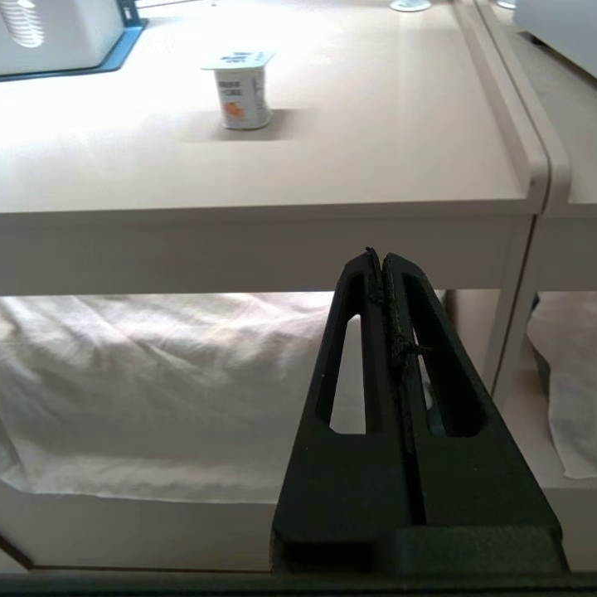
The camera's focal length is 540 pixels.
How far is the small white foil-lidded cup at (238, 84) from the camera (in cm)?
47.7
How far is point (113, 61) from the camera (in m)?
0.670
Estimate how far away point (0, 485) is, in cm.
84.3
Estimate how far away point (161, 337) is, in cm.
77.3
